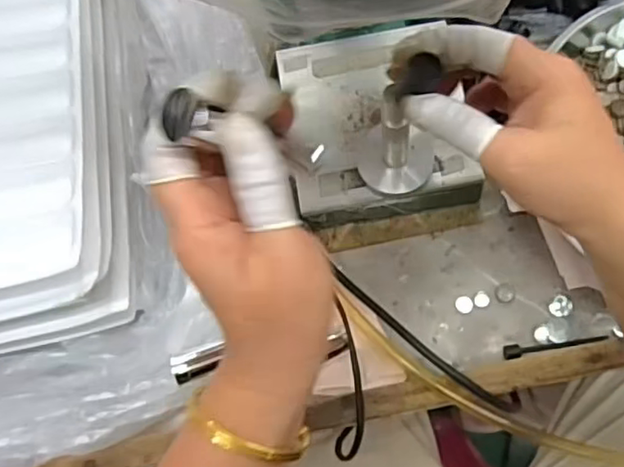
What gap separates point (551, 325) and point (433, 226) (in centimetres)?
10.5

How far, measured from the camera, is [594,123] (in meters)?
0.257

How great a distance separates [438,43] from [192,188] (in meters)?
0.129

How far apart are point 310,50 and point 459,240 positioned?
6.73 inches

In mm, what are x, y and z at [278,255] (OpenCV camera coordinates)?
(-11, 8, 240)

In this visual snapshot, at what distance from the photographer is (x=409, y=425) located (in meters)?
0.531

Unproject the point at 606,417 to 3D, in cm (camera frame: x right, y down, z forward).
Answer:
(24.1, 14.9, 48.1)

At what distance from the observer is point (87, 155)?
14.15 inches

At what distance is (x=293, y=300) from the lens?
0.243 metres

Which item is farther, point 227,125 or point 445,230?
point 445,230

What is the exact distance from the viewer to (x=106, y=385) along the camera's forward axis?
394mm

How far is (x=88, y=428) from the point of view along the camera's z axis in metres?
0.386

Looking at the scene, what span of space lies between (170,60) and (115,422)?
9.01 inches

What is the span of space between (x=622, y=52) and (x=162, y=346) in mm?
370

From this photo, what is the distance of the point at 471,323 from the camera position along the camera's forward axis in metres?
0.412

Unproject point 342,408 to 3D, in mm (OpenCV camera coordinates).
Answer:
(22, 108, 388)

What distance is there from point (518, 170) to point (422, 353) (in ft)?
0.517

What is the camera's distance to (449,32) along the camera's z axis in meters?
0.272

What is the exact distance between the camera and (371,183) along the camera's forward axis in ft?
1.297
